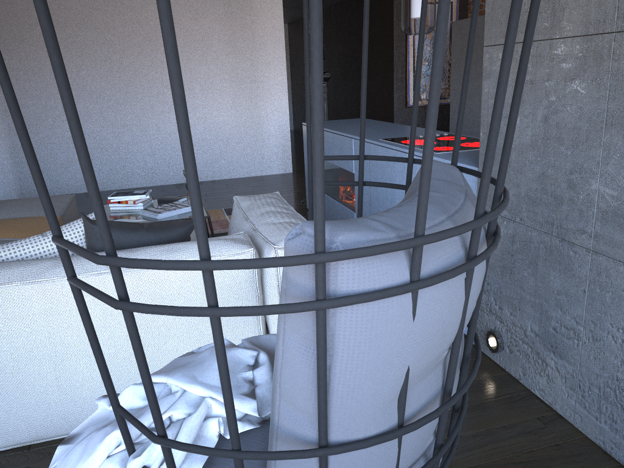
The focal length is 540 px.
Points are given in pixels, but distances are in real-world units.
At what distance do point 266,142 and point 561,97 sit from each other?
561cm

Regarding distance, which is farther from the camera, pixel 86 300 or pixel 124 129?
pixel 124 129

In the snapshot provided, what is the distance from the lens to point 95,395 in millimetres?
1965

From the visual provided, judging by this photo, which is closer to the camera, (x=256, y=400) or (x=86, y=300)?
(x=256, y=400)

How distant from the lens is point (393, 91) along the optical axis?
24.5 ft

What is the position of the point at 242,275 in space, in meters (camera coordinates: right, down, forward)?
(-0.26, 0.14, 2.04)

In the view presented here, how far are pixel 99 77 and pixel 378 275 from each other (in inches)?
262

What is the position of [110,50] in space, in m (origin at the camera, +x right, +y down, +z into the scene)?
(-2.37, -2.21, 6.36)

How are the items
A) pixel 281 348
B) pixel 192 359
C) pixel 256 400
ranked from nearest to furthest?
pixel 281 348
pixel 256 400
pixel 192 359

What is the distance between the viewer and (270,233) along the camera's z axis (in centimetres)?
222

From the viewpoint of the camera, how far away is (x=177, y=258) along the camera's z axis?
2001mm

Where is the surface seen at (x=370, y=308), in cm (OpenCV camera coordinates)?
(7, 8, 62)

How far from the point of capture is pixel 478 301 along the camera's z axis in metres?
0.84

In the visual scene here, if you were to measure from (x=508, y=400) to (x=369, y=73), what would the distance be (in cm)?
685

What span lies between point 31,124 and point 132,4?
184cm

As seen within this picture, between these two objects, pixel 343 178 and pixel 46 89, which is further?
pixel 46 89

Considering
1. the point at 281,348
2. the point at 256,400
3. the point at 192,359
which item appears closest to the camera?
the point at 281,348

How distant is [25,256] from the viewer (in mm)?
2096

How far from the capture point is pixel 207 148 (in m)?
6.98

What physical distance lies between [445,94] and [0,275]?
269 inches

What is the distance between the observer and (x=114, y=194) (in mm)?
3905

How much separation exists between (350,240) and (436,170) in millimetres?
411

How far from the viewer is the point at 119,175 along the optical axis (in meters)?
6.76
